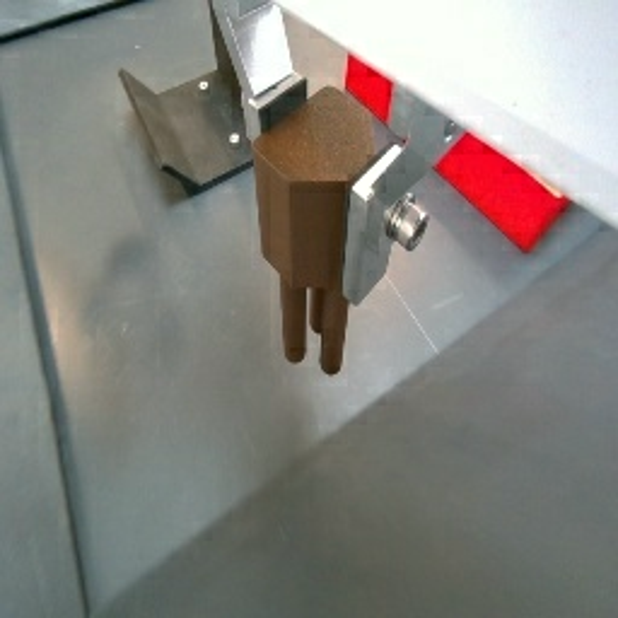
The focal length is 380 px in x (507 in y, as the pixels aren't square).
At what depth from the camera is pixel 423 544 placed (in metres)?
0.147

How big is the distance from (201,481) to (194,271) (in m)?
0.128

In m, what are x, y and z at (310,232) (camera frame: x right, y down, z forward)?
(0.003, -0.019, 0.123)

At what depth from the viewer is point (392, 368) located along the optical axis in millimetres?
273

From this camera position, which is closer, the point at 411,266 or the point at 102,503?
the point at 102,503

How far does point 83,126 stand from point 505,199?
1.333 ft

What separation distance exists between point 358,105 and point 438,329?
0.190m

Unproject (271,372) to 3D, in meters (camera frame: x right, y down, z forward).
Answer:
(-0.022, 0.034, 0.270)

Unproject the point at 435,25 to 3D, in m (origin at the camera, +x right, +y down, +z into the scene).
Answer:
(0.026, -0.041, 0.072)

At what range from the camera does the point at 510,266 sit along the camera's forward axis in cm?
31.4

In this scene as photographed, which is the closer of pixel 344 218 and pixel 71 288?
pixel 344 218

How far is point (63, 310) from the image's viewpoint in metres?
0.289

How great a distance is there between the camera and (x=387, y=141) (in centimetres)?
37.7

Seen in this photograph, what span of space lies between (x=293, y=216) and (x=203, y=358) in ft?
0.577

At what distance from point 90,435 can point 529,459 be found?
0.254 metres

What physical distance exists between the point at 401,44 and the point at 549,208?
0.888 ft

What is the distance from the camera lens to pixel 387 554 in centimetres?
15.0

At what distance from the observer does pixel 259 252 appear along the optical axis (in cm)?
31.6

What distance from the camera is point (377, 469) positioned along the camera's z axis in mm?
195

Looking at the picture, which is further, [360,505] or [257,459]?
[257,459]

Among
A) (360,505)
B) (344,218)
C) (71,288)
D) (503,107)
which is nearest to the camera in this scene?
(503,107)

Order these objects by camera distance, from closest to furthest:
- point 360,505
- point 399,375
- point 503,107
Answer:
1. point 503,107
2. point 360,505
3. point 399,375

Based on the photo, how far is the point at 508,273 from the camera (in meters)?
0.310
